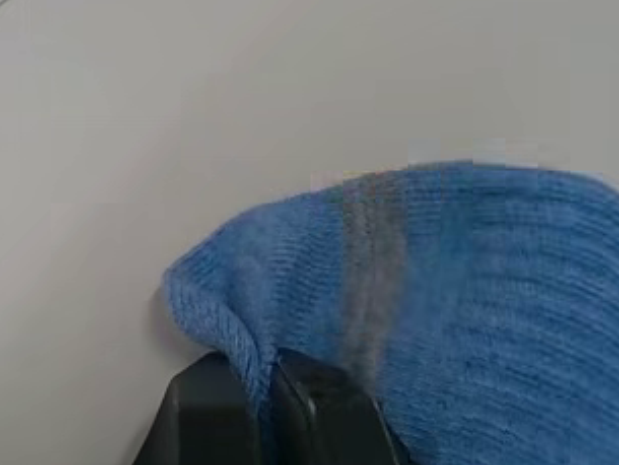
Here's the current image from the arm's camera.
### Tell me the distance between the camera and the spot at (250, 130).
0.129 m

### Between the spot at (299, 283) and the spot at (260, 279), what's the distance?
0.005 m

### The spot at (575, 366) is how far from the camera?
0.098 m

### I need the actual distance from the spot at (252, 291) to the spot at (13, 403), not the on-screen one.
0.034 m

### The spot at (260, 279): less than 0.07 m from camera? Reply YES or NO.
NO

